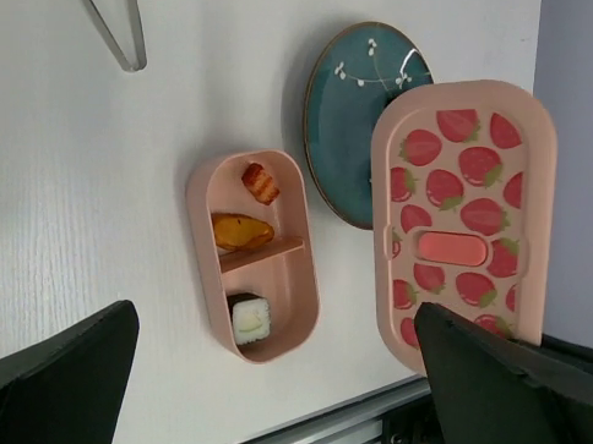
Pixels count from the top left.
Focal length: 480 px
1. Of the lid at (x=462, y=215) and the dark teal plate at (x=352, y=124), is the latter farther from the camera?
yes
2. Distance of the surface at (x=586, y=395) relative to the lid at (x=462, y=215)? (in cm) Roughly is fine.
They're about 21 cm apart.
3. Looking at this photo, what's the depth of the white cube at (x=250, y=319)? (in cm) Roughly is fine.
I'd say 43 cm.
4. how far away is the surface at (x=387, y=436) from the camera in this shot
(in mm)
602 mm, roughly.
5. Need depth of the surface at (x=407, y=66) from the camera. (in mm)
547 mm or so.
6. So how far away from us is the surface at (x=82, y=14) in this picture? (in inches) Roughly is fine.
The surface at (x=82, y=14) sits about 14 in away.
